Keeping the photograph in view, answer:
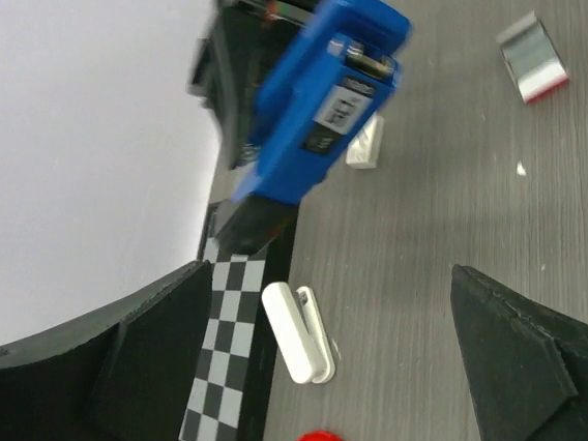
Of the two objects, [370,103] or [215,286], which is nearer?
[370,103]

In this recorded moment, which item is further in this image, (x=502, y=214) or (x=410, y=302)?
(x=410, y=302)

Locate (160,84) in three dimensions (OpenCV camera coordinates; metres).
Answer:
(-0.212, -0.219, 0.741)

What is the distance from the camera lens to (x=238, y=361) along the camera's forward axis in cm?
49.9

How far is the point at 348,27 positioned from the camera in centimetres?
15.6

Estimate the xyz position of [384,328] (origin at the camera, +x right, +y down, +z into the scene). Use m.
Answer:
(0.084, 0.099, 0.405)

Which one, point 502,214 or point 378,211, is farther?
point 378,211

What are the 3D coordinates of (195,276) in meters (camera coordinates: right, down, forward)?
(-0.029, 0.017, 0.135)

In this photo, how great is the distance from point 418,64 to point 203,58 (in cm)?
27.3

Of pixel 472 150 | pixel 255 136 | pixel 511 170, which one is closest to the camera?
pixel 255 136

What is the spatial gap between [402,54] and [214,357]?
0.409m

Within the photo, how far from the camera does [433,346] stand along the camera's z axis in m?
0.362

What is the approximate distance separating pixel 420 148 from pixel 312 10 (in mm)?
218

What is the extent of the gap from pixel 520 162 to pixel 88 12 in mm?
640

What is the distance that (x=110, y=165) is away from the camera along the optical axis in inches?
26.79

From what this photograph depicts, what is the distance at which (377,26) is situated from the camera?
6.09 inches

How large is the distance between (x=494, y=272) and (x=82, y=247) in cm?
54.3

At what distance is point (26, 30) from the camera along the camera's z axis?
62.8cm

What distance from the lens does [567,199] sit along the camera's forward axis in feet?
1.017

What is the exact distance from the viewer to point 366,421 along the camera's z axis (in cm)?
39.1

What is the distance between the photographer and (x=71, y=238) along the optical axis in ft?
2.096

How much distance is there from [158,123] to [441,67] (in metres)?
0.466

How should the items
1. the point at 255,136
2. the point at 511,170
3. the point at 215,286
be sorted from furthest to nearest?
the point at 215,286, the point at 511,170, the point at 255,136
